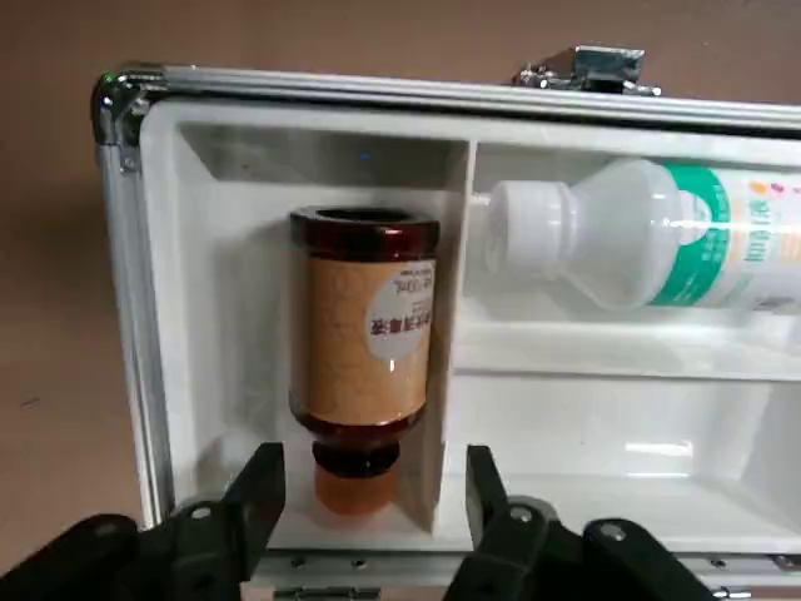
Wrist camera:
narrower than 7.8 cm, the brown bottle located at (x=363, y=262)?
yes
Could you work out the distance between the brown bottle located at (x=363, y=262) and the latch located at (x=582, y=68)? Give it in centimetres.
7.3 cm
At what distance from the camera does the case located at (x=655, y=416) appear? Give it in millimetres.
197 mm
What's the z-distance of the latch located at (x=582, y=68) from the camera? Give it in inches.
4.7 in
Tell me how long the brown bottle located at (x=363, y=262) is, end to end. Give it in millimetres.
102 mm
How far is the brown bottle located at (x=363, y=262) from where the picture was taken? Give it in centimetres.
12.8 cm
